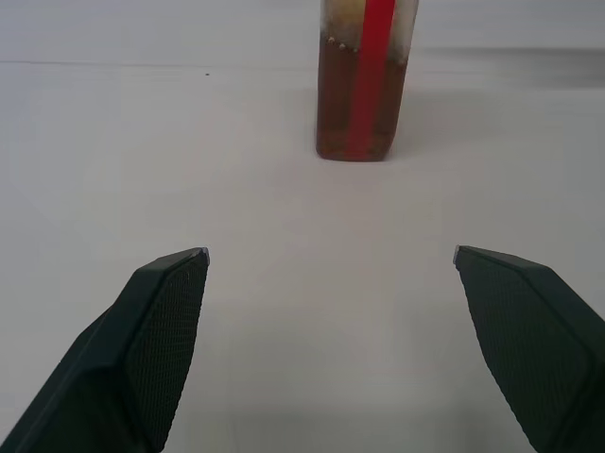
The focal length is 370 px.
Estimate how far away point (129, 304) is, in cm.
6.7
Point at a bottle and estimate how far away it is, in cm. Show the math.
Pixel: (366, 33)
Edges: (319, 77), (403, 81)
Span in pixels = √((403 - 319)² + (81 - 77)²) = 84 px
Real span ≈ 4.1 cm
Distance = focal length × real span / span in pixels = 370 × 4.1 / 84 = 18.1 cm
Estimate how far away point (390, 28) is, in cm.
16.4
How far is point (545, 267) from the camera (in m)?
0.077
